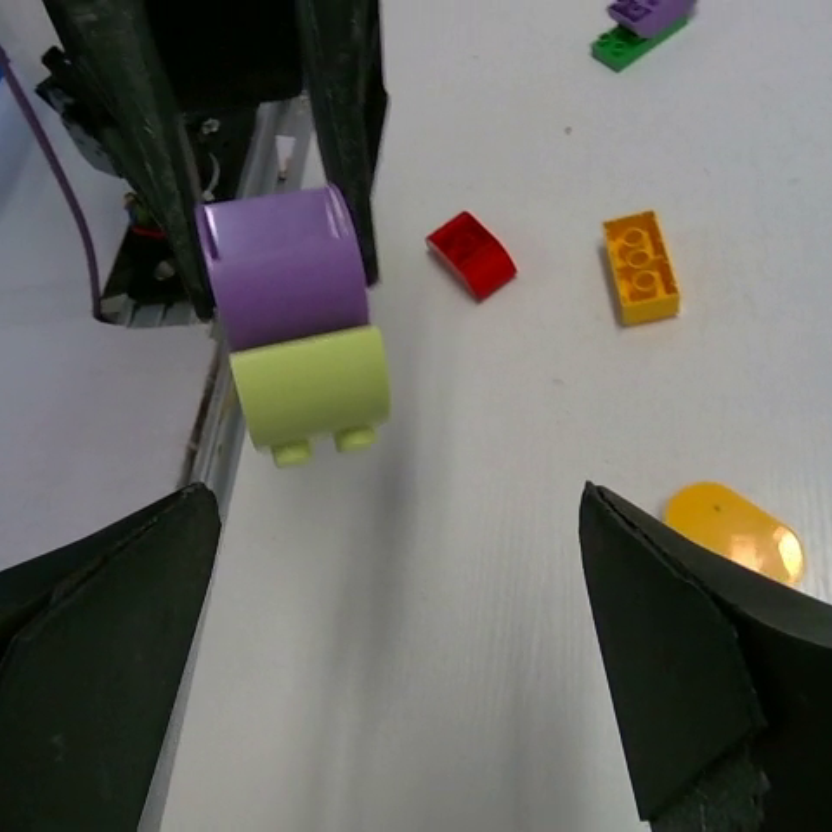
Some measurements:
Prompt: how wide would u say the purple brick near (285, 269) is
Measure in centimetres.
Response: 3.2cm

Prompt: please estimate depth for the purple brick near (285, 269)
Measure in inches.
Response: Close to 5.8in.

